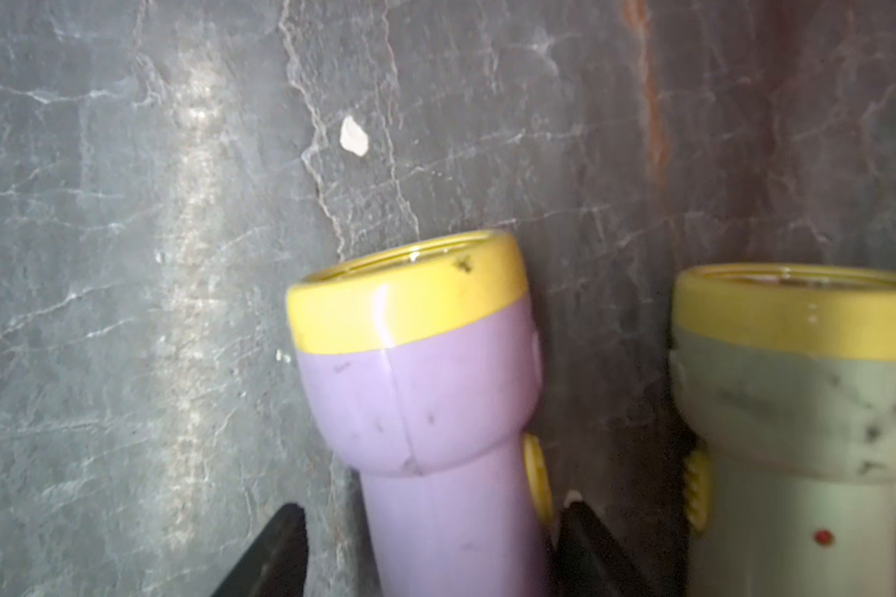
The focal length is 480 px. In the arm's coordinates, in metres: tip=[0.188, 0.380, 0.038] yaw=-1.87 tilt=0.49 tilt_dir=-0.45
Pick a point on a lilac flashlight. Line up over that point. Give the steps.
Lilac flashlight: pixel (415, 408)
Spot straight below the gripper: (427, 538)
Gap right in the picture ≈ -0.004 m
Gap up in the picture ≈ 0.029 m
Picture right, in the arm's axes = (cos(yaw), sin(yaw)) = (cos(-1.87), sin(-1.87)) = (-0.295, -0.956)
Picture up, in the arm's axes = (-sin(yaw), cos(yaw)) = (0.956, -0.295)
Move = gap right * picture right + gap up * picture up = -0.004 * (-0.295, -0.956) + 0.029 * (0.956, -0.295) = (0.029, -0.005) m
New position = tip + move = (0.188, 0.380) + (0.029, -0.005) = (0.217, 0.375) m
Distance to move = sqrt(0.029^2 + (-0.005)^2) = 0.029 m
Lined up before moving (within 0.02 m)? 0.029 >= 0.02, so no
